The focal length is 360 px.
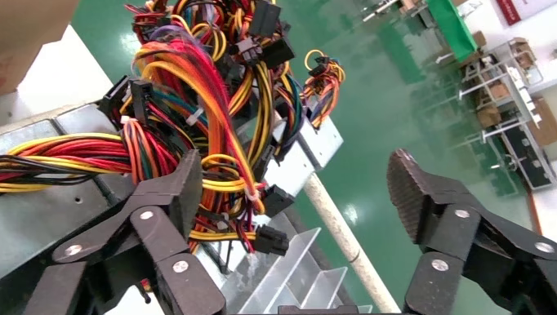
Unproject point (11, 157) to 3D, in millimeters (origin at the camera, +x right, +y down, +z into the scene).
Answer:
(-131, 0, 170)

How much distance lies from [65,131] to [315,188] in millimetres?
356

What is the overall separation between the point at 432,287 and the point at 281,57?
0.660ft

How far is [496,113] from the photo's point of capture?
581.2 centimetres

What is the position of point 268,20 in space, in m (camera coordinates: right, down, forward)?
(-0.007, -0.093, 0.239)

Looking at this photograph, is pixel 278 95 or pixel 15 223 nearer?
pixel 15 223

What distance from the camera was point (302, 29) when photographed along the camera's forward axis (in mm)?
2810

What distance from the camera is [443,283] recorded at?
82 mm

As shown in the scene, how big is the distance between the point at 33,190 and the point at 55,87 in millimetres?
402

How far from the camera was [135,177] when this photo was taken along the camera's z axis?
0.632 ft

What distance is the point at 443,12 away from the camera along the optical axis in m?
5.131

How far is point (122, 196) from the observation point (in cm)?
21.7

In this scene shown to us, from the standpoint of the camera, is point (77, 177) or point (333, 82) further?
point (333, 82)

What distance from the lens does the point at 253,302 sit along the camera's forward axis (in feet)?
1.400

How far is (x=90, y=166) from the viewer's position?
0.183m

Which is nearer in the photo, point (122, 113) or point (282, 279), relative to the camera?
point (122, 113)

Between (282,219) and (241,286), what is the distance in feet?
0.441

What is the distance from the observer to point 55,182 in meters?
0.179

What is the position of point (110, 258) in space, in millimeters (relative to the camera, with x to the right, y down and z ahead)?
(-45, 27, 94)

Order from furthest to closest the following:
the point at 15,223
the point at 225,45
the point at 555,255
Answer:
1. the point at 225,45
2. the point at 15,223
3. the point at 555,255

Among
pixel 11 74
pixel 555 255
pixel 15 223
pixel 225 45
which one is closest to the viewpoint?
pixel 555 255

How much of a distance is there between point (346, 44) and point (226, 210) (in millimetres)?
3384
